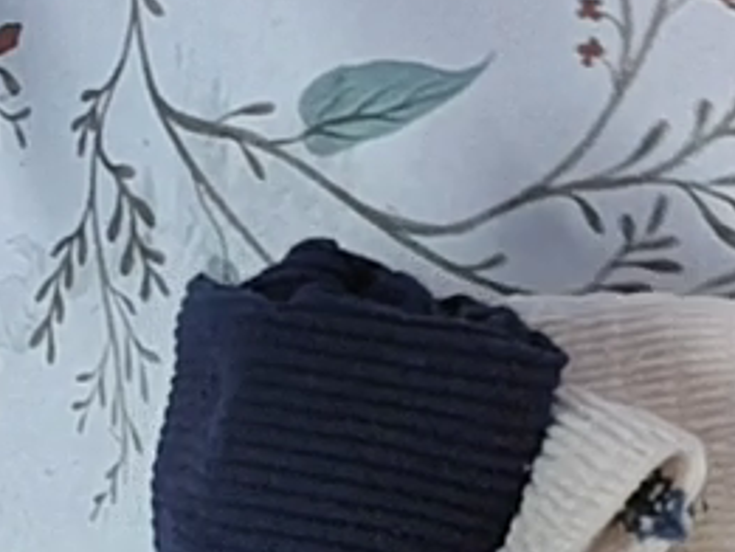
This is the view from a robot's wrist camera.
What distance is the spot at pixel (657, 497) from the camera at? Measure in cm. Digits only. 8.3
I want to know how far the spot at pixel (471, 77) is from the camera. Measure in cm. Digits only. 13.6
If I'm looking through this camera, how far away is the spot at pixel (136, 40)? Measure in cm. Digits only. 17.2
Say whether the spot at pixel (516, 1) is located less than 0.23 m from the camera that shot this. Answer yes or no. Yes.
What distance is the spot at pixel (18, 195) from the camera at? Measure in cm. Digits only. 18.2
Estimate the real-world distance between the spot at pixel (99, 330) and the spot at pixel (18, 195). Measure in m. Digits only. 0.038
